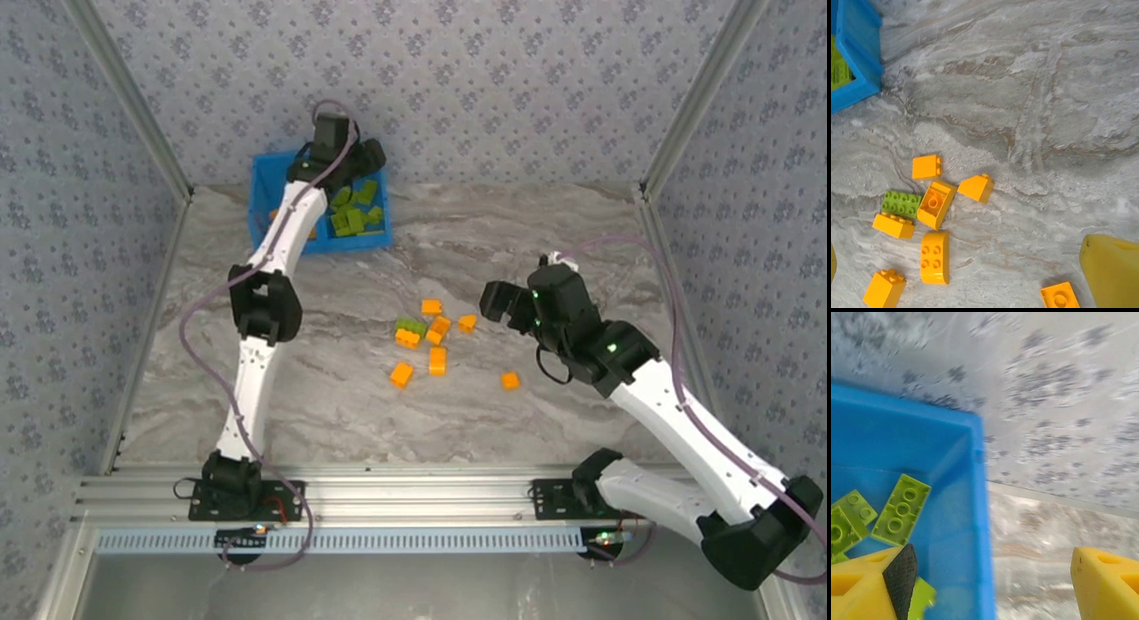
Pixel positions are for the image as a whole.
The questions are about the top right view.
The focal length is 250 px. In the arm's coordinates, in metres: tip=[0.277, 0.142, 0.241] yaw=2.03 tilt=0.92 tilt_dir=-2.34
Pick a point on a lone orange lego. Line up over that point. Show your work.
Lone orange lego: pixel (1059, 295)
Spot straight below the gripper: (1039, 255)
Offset right in the image ≈ 0.016 m
Offset up in the image ≈ -0.039 m
Image right, in the arm's axes = (cos(yaw), sin(yaw)) = (cos(2.03), sin(2.03)) = (-0.443, 0.896)
Image up, in the arm's axes = (-sin(yaw), cos(yaw)) = (-0.896, -0.443)
Move = offset right × image right + offset up × image up = 0.016 × (-0.443, 0.896) + (-0.039) × (-0.896, -0.443) = (0.028, 0.032) m
New position = tip + move = (0.277, 0.142) + (0.028, 0.032) = (0.305, 0.174) m
Length of the move = √(0.028² + 0.032²) = 0.043 m
Lined up already (within 0.02 m)? 0.043 ≥ 0.02, so no
